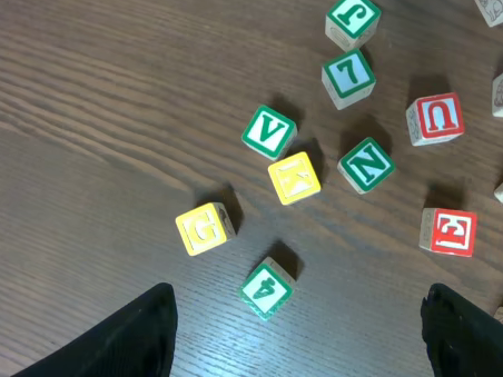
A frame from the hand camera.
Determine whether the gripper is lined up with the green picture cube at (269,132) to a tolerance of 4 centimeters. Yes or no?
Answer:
yes
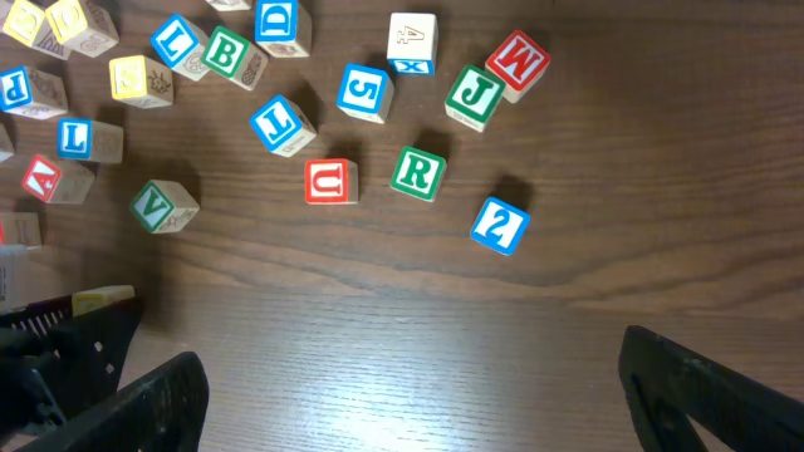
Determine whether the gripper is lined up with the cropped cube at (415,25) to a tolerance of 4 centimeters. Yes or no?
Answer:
no
